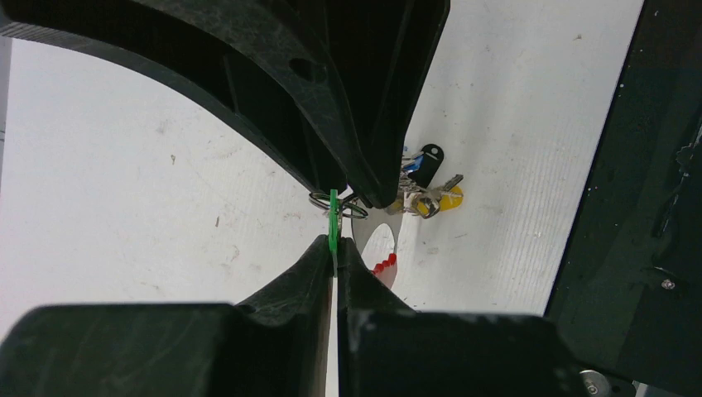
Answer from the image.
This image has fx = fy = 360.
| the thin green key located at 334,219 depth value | 13.0 centimeters |
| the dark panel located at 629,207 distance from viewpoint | 29.5 centimeters |
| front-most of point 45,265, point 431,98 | Point 431,98 |
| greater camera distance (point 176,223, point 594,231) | Point 176,223 |
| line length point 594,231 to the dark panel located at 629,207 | 3.2 centimeters |
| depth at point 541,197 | 31.3 centimeters |
